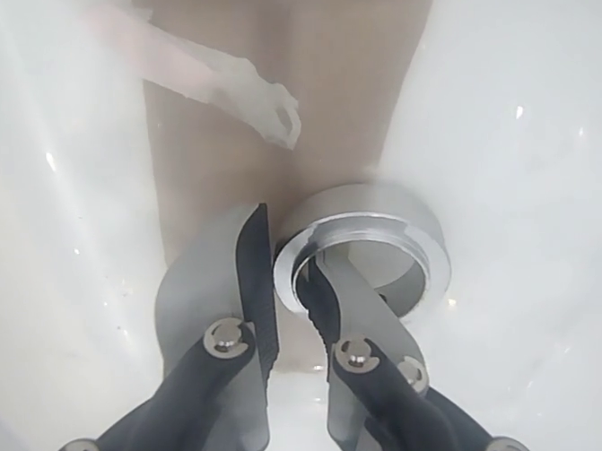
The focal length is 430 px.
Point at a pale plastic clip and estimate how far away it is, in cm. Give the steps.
Location: (217, 79)
Endpoints: (85, 14), (301, 122)
Apparent size = √((301 − 85)² + (122 − 14)²) = 241 px
Physical size ≈ 5.4 cm
Distance from the camera = focal length × physical size / apparent size = 430 × 5.4 / 241 = 9.6 cm
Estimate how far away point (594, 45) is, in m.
0.092
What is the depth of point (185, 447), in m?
0.072
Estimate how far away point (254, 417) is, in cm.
9.3
